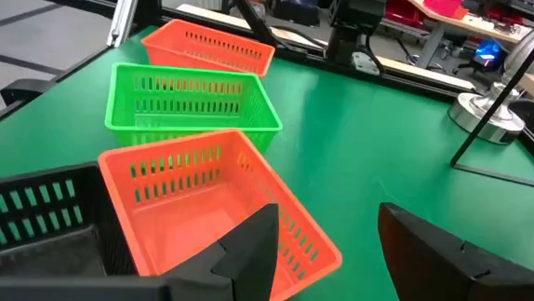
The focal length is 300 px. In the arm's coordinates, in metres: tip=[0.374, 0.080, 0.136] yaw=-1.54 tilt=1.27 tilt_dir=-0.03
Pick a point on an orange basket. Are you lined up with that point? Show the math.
Orange basket: at (206, 208)
Going straight down, the gripper lands: below the image
Error right in the image ~ -0.070 m
Error up in the image ~ 0.111 m
Image right, in the arm's axes = (cos(yaw), sin(yaw)) = (cos(-1.54), sin(-1.54)) = (0.031, -1.000)
Image up, in the arm's axes = (-sin(yaw), cos(yaw)) = (1.000, 0.031)
Move = error right * image right + error up * image up = -0.070 * (0.031, -1.000) + 0.111 * (1.000, 0.031) = (0.109, 0.073) m
Goal = tip + move = (0.374, 0.080) + (0.109, 0.073) = (0.483, 0.153) m
Distance to move = sqrt(0.109**2 + 0.073**2) = 0.131 m
Lined up (within 0.02 m)? 0.131 >= 0.02, so no
